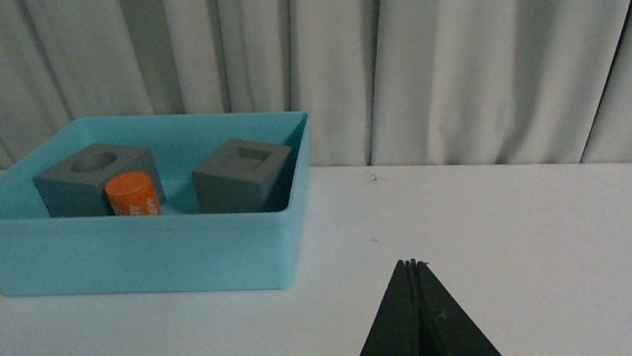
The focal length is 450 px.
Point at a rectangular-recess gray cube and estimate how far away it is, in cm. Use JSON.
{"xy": [234, 182], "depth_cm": 49.1}
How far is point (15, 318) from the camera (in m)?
0.433
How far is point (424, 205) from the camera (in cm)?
59.5
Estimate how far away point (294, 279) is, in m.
0.478
